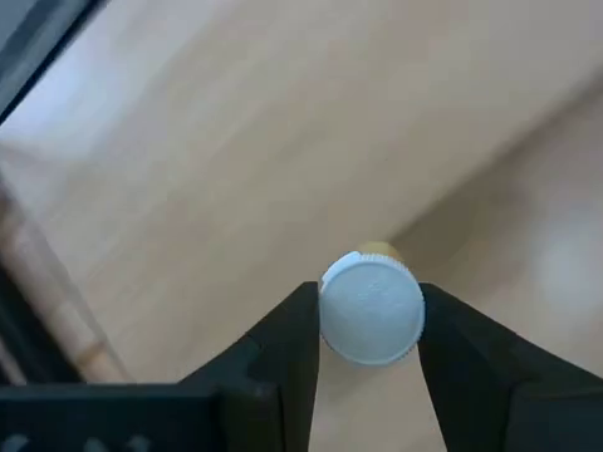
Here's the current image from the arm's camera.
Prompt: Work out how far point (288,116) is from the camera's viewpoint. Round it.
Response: 20 cm

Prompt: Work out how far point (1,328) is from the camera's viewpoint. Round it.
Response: 29 cm

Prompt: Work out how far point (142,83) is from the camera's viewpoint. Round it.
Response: 23 cm

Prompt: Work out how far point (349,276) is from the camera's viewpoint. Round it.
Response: 10 cm

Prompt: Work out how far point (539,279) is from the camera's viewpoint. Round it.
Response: 20 cm

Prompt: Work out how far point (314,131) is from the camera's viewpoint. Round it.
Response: 20 cm

